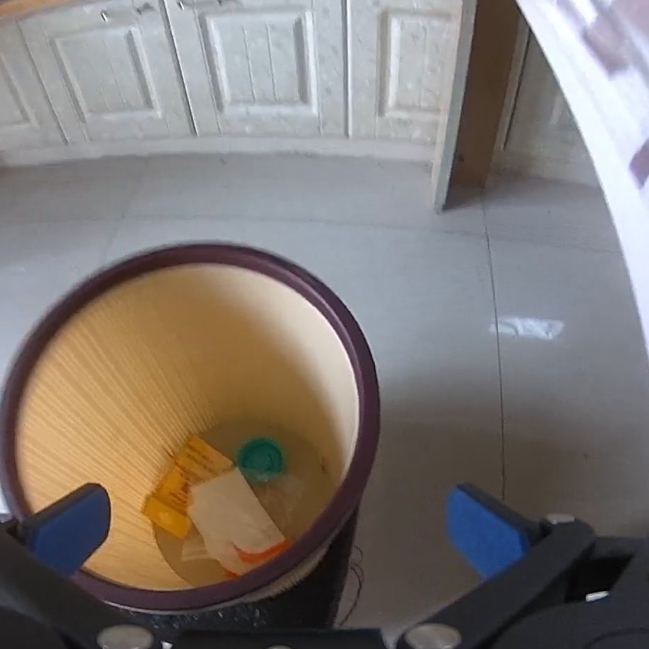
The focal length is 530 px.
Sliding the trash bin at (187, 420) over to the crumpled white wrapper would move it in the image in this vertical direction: down.
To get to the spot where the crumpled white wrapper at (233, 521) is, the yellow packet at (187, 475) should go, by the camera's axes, 2.0 inches to the right, 1.4 inches down and 1.5 inches back.
